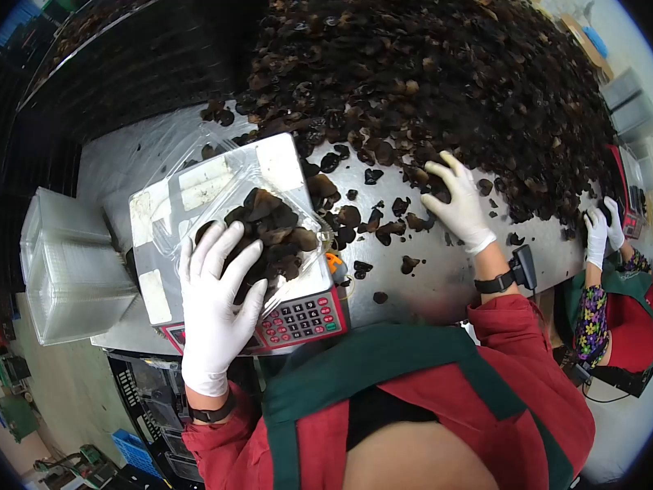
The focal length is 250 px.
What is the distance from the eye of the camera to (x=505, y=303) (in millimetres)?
304

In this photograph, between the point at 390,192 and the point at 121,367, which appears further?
the point at 121,367

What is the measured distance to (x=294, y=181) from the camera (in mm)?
315

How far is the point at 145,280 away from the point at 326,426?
1.070 ft

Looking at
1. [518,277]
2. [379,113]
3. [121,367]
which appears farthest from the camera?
[121,367]

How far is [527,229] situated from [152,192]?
0.717 meters

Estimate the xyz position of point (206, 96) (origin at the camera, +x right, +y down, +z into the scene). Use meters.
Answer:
(-0.249, -0.311, 0.416)

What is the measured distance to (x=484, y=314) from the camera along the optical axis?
333 millimetres

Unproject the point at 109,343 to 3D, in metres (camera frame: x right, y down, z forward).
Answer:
(-0.554, 0.259, 0.424)

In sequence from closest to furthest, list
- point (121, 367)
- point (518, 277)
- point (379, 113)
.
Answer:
point (518, 277) < point (379, 113) < point (121, 367)

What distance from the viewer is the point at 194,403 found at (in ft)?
0.772

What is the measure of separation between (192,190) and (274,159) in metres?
0.125

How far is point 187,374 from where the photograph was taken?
0.229 meters

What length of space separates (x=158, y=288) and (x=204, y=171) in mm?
187

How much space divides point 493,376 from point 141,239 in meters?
0.495

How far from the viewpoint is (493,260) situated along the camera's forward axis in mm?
328

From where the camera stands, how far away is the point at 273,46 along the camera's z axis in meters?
0.347

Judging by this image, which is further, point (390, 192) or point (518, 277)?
point (390, 192)

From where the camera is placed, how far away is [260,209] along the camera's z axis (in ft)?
0.907

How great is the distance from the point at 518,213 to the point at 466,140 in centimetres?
18.6

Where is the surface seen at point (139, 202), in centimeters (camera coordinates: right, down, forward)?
(-29.8, -6.8, 31.6)

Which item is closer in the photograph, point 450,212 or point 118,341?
point 450,212

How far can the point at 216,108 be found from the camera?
16.64 inches
